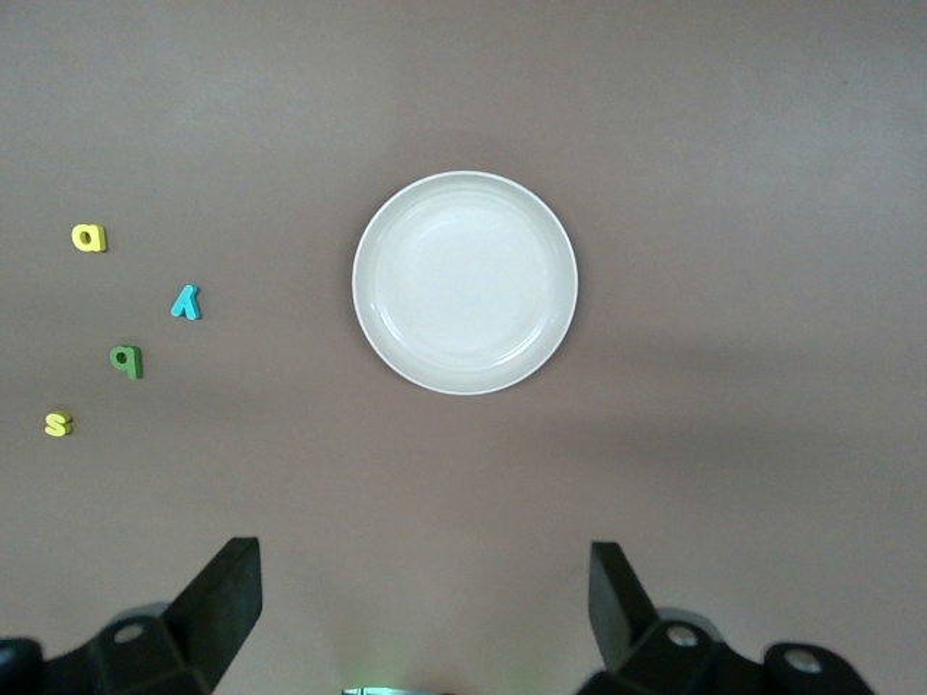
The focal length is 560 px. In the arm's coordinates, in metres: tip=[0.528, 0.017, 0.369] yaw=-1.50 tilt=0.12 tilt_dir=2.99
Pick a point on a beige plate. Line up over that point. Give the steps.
Beige plate: pixel (465, 283)
Going straight down, the gripper lands at: (461, 322)
Gap right in the image ≈ 0.004 m
Gap up in the image ≈ 0.036 m
Image right, in the arm's axes = (cos(yaw), sin(yaw)) = (cos(-1.50), sin(-1.50)) = (0.071, -0.997)
Image up, in the arm's axes = (-sin(yaw), cos(yaw)) = (0.997, 0.071)
Move = gap right × image right + gap up × image up = 0.004 × (0.071, -0.997) + 0.036 × (0.997, 0.071) = (0.036, -0.001) m
New position = tip + move = (0.528, 0.017) + (0.036, -0.001) = (0.564, 0.016) m
Distance to move = √(0.036² + (-0.001)²) = 0.036 m
Lined up before the move (within 0.02 m)? 0.036 ≥ 0.02, so no
